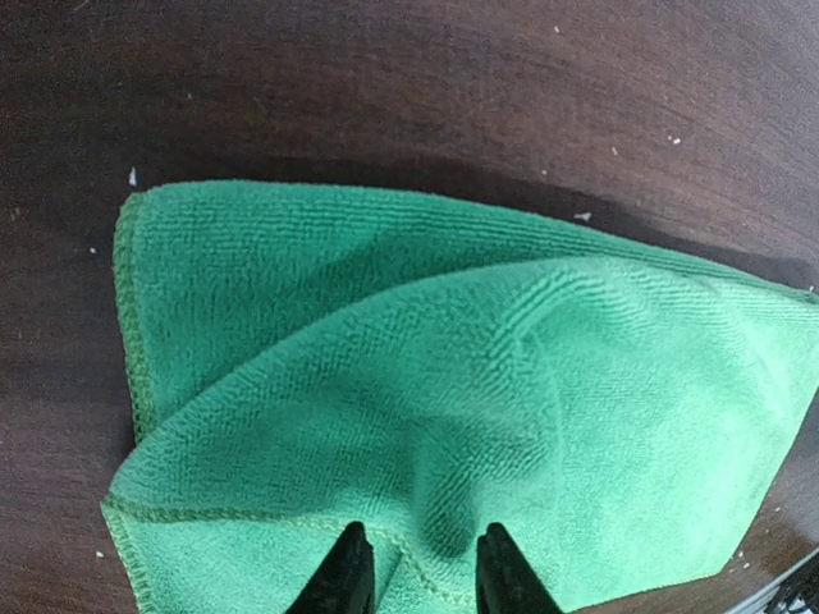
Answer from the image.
In the gripper's frame of reference, is the green towel at [425, 367] up or down from the jaws' axis, and how much? Answer in mm.

up by 43

Distance the end effector must still advance to draw level with the green towel at [425, 367]? Answer in mm. Leave out the unit.

11

